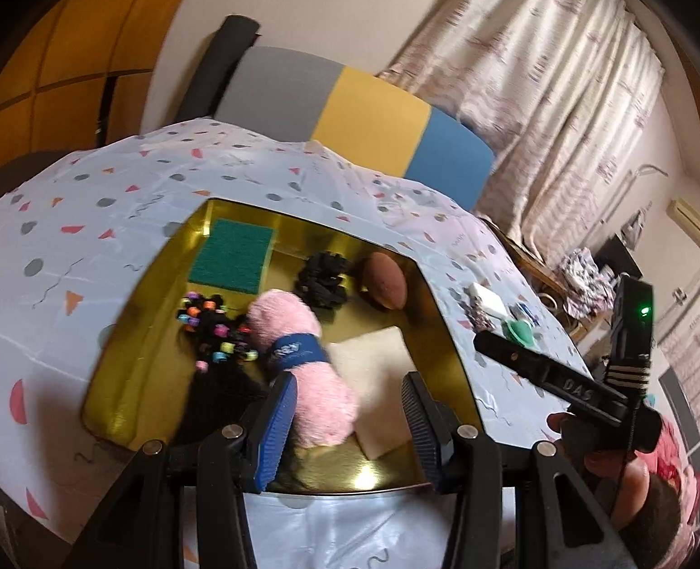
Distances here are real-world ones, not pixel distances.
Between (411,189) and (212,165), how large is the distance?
26.02 inches

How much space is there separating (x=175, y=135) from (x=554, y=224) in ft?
5.872

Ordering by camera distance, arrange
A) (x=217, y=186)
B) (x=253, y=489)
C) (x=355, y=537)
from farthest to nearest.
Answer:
(x=217, y=186), (x=355, y=537), (x=253, y=489)

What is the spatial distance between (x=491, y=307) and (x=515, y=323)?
67 millimetres

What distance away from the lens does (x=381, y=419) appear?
0.204 metres

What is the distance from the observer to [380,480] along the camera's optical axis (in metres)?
0.175

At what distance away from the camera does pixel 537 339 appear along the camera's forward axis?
1.760 ft

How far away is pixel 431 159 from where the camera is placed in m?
1.012

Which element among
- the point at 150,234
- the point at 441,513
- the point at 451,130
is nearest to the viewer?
the point at 441,513

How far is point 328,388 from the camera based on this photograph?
181mm

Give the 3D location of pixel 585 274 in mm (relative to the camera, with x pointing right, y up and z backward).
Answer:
(1601, 104, -1397)

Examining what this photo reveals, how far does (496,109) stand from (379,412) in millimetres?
1348

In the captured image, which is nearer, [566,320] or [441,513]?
[441,513]

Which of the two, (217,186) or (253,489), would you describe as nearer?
(253,489)

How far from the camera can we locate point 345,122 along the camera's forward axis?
0.899m

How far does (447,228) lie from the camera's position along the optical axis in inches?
29.55

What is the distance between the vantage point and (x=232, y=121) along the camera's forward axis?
829 millimetres

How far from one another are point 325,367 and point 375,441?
73 millimetres

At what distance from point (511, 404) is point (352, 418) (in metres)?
0.275

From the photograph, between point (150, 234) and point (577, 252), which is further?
point (577, 252)

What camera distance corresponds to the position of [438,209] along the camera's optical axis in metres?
0.821

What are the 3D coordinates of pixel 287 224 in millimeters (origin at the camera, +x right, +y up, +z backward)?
(-75, 73, -325)

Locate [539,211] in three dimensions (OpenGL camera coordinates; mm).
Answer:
(1001, 404, -1195)
